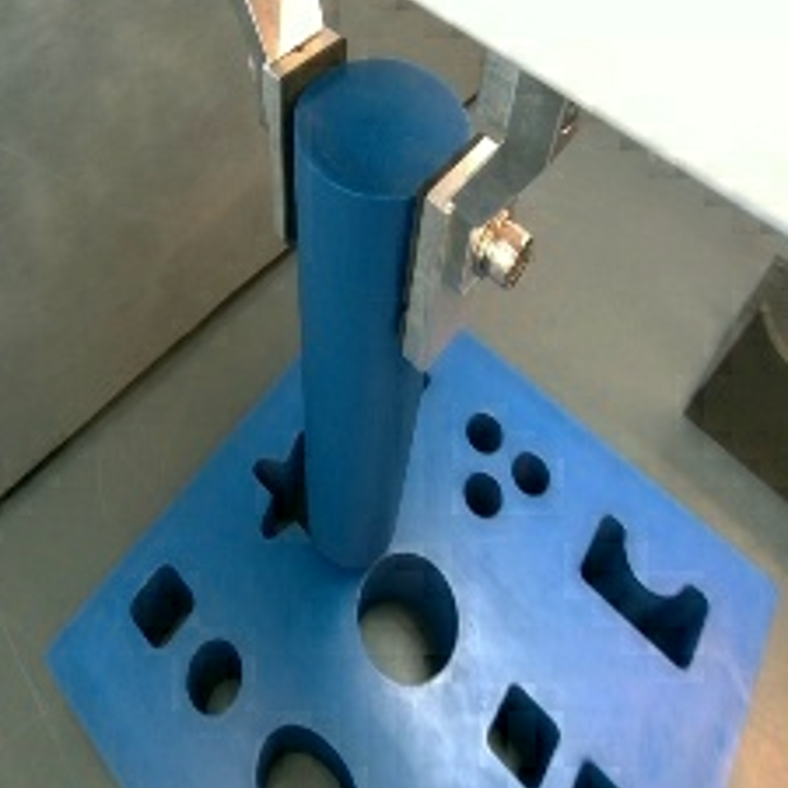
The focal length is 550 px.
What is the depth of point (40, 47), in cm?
30.4
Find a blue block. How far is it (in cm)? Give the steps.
Position in the image: (544, 569)
Endpoints: (110, 579), (768, 579)
Apparent size = 768 - 110 = 658 px
Physical size ~ 29.5 cm
Distance = focal length * physical size / apparent size = 550 * 29.5 / 658 = 24.7 cm
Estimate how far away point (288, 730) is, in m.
0.22
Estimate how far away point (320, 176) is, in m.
0.12
